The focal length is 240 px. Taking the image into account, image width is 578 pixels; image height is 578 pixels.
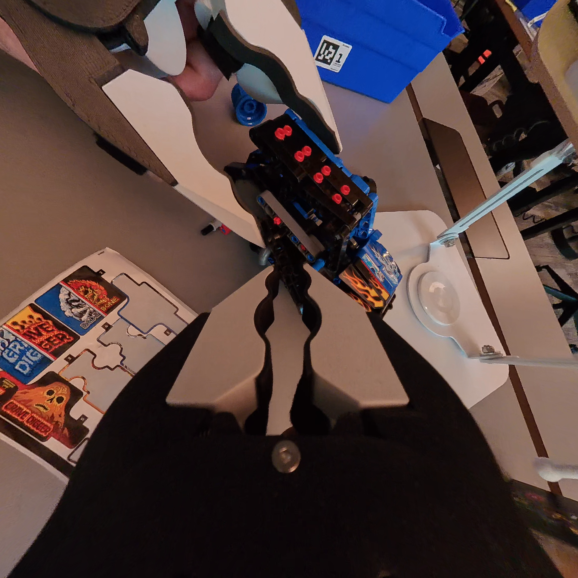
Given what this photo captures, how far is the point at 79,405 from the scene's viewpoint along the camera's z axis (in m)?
0.14

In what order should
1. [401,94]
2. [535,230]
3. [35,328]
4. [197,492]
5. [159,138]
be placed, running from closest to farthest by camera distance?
[197,492] → [159,138] → [35,328] → [401,94] → [535,230]

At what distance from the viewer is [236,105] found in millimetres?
229

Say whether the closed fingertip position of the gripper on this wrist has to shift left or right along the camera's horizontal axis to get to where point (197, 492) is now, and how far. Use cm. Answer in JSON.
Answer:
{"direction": "left", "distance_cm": 1.7}

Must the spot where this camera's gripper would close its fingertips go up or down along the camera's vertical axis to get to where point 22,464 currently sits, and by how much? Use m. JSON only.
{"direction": "down", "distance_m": 0.104}

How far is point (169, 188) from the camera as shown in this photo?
19.7 cm

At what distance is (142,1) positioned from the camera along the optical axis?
0.09 m

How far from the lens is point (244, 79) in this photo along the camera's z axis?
0.501 feet

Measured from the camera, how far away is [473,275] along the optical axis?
0.33 meters

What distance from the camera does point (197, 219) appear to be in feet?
0.65

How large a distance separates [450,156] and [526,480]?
0.44 meters

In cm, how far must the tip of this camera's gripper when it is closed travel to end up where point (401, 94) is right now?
43.4

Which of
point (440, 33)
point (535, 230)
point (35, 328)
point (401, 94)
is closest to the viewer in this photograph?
point (35, 328)

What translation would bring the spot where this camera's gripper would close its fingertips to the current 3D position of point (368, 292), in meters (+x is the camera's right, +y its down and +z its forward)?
(0.052, 0.017, 0.008)

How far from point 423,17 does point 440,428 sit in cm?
40.5

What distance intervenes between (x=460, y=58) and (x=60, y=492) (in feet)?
10.22

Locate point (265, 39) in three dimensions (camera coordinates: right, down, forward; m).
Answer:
(-0.011, -0.117, 0.114)

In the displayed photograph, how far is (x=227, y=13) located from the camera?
0.341 feet

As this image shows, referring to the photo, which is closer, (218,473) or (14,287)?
(218,473)

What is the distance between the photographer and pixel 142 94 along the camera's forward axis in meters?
0.10

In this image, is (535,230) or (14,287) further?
(535,230)

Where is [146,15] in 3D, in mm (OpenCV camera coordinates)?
(-59, -113, 101)

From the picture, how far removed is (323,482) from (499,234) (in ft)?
1.61

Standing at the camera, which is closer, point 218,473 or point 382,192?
point 218,473

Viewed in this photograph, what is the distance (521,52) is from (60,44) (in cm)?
252.6

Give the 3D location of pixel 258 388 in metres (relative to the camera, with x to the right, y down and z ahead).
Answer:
(-0.009, 0.029, 0.070)

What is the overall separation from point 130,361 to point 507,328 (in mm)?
420
